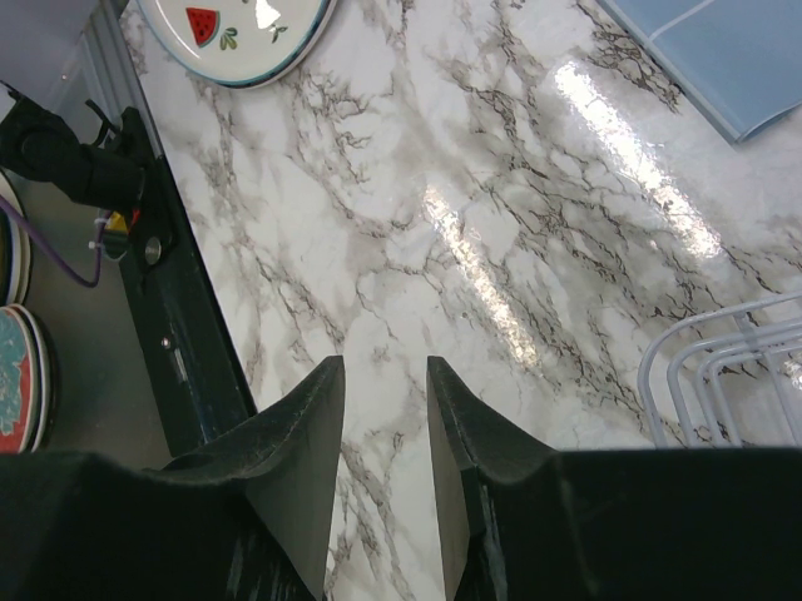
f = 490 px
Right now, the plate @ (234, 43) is 41.8 cm from the gripper tips.
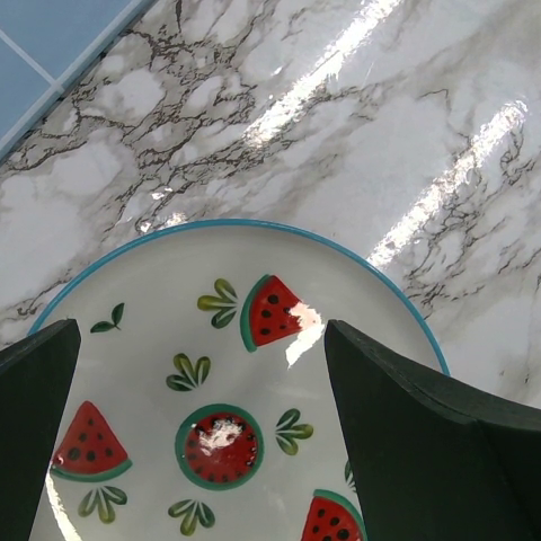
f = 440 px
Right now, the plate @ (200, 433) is 7.9 cm from the gripper tips.
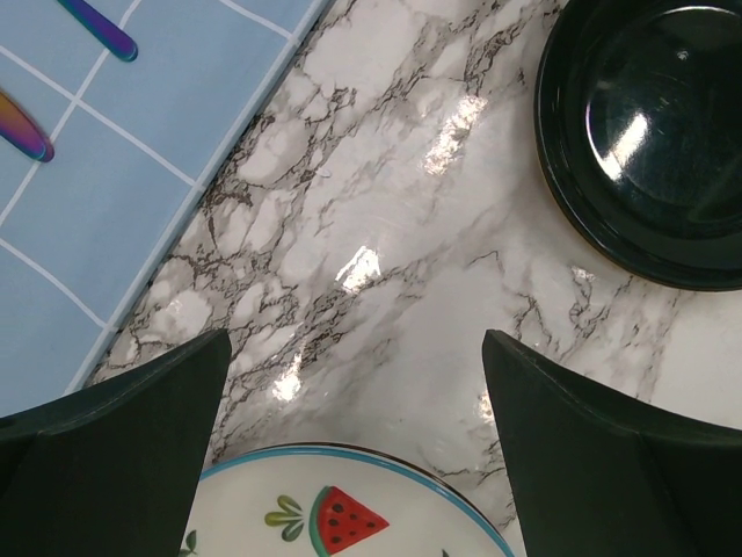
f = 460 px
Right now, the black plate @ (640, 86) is 17.3 cm from the gripper tips.
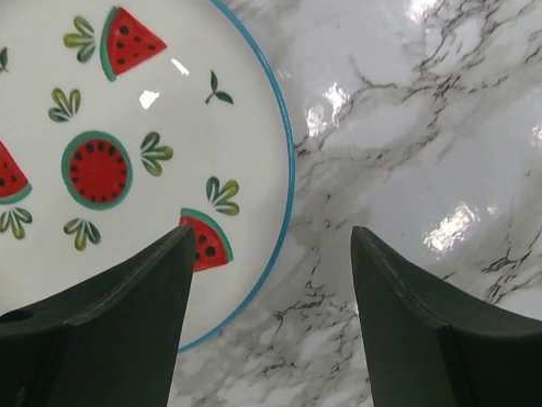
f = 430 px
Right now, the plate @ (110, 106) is 12.4 cm from the gripper tips.
